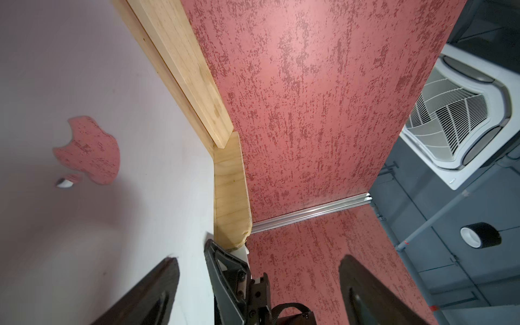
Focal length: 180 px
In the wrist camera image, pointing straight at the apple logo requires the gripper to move up.
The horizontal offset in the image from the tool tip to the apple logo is 83 millimetres to the left.
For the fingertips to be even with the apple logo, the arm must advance 20 millimetres.
